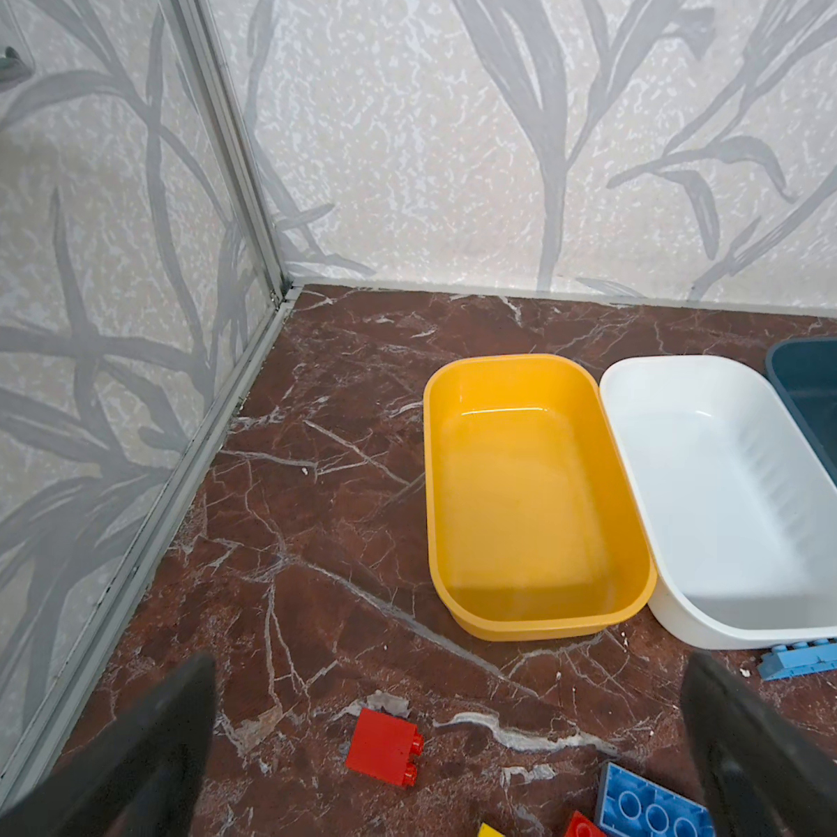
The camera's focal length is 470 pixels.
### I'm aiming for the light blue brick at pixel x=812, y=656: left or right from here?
right

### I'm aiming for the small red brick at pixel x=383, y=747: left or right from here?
left

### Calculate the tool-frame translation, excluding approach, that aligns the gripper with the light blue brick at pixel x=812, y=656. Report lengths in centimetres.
25.5 cm right, 19.5 cm down

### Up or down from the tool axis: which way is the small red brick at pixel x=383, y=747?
down

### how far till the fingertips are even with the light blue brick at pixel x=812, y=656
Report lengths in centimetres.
about 15.5 cm

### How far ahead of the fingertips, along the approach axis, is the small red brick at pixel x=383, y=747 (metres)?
about 0.118 m

